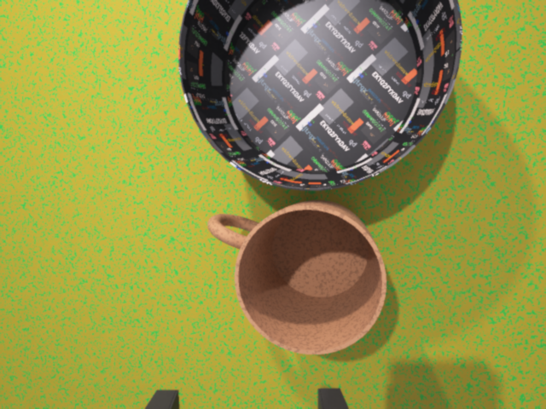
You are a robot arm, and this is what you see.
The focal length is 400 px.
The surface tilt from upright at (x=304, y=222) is 90°.
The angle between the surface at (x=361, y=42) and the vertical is 90°.
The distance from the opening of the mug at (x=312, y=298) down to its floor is 10.0 cm.
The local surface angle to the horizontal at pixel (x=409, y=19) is 74°.
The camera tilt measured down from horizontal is 78°.
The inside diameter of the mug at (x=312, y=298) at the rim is 9.0 cm.
